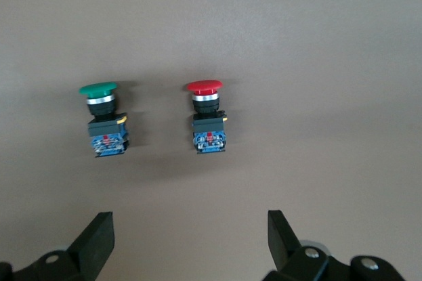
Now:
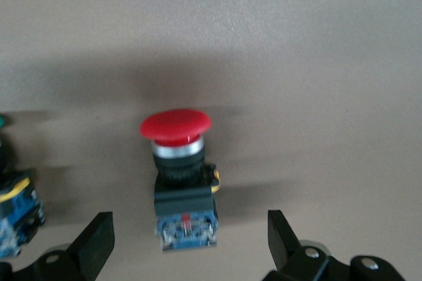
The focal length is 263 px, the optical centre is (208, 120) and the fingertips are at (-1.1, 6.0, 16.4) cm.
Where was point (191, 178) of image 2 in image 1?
[212, 113]
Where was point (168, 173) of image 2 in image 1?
[200, 110]
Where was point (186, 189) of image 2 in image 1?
[209, 119]
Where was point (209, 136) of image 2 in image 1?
[221, 95]
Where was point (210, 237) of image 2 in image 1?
[222, 146]
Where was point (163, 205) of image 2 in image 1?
[197, 127]
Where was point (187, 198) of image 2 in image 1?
[210, 123]
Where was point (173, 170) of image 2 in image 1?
[203, 108]
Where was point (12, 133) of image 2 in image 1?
[118, 92]
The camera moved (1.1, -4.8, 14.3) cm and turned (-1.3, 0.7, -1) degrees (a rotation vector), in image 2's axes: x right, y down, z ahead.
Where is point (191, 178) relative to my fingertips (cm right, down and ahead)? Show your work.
In image 1: (212, 113)
Lens distortion: small
With the camera's turn undone = (212, 113) rotated by (1.3, -0.7, 1) degrees = (209, 107)
Parallax in y = 107 − 178 = -71 px
Pixels from centre = 107 − 120 = -13 px
Depth = (focal length × move down − pixels from centre × move ahead) ÷ parallax = (263 × (-4.8) − (-13) × 14.3) ÷ (-71) = (-1262.4 − (-185.9)) ÷ (-71) = -1076.5 ÷ (-71) = 15.2 cm
Right of the camera = (x − centre x) × depth ÷ focal length = (191 − 208) × 15.2 ÷ 263 = -1.0 cm
Down from the camera = (y − centre y) × depth ÷ focal length = (178 − 120) × 15.2 ÷ 263 = 3.4 cm
From the fingertips = (right, down, depth) − fingertips = (-1.0, 3.4, 15.2) − (-1.1, 6.0, 16.4) = (0.1, -2.6, -1.2) cm
If I closed now, would that point be between the fingertips? no
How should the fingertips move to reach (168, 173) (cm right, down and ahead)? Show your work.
In image 1: (200, 110)
Lens distortion: small
With the camera's turn undone = (200, 110) rotated by (1.3, -0.7, 1) degrees = (197, 104)
Parallax in y = 104 − 173 = -69 px
Pixels from centre = 104 − 120 = -16 px
Depth = (focal length × move down − pixels from centre × move ahead) ÷ parallax = (263 × (-4.8) − (-16) × 14.3) ÷ (-69) = (-1262.4 − (-228.8)) ÷ (-69) = -1033.6 ÷ (-69) = 15.0 cm
Right of the camera = (x − centre x) × depth ÷ focal length = (168 − 208) × 15.0 ÷ 263 = -2.3 cm
Down from the camera = (y − centre y) × depth ÷ focal length = (173 − 120) × 15.0 ÷ 263 = 3.0 cm
From the fingertips = (right, down, depth) − fingertips = (-2.3, 3.0, 15.0) − (-1.1, 6.0, 16.4) = (-1.2, -3.0, -1.4) cm
If I closed now, would that point be between the fingertips? no
